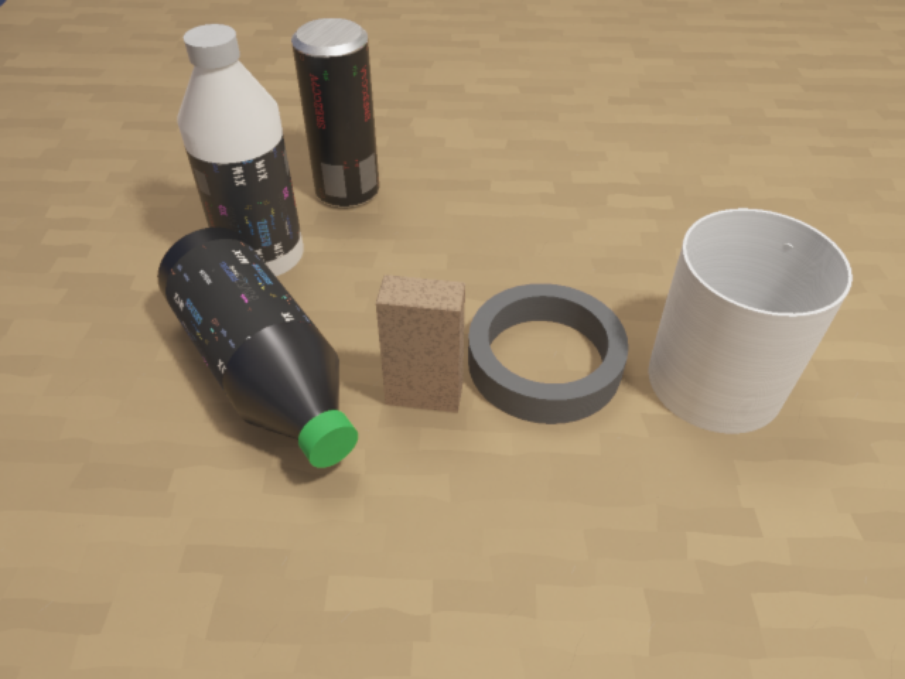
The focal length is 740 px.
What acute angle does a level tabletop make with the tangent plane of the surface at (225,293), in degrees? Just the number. 13
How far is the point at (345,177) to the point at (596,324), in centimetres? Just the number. 22.8
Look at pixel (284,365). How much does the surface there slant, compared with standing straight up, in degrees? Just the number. 60
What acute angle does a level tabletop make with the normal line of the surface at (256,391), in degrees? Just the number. 34
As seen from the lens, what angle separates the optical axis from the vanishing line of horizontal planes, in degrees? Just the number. 47
